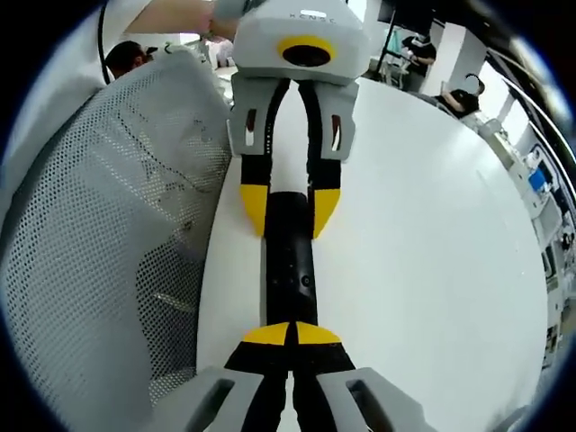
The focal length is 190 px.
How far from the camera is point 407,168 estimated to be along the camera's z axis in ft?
0.782

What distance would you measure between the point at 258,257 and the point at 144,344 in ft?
0.412

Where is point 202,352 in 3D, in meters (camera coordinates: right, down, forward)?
(-0.069, 0.096, 0.118)

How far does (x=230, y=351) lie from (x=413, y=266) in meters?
0.188

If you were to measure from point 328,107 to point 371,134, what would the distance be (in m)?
0.202

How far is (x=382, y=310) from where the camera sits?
5.66 inches

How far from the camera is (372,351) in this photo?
0.127 metres

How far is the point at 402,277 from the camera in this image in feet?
0.523

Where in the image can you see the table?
[423,252]

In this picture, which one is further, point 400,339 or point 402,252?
point 402,252

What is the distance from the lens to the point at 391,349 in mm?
127

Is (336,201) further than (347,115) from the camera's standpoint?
Yes

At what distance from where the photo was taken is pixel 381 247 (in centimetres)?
17.3

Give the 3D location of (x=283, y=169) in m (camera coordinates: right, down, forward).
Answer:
(-0.006, -0.072, 0.210)

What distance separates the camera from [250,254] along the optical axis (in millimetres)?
161

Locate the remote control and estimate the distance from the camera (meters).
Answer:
[290, 261], 0.157 meters

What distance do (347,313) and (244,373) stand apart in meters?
0.109

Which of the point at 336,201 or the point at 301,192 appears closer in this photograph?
the point at 336,201

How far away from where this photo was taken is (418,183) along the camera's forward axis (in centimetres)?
22.6
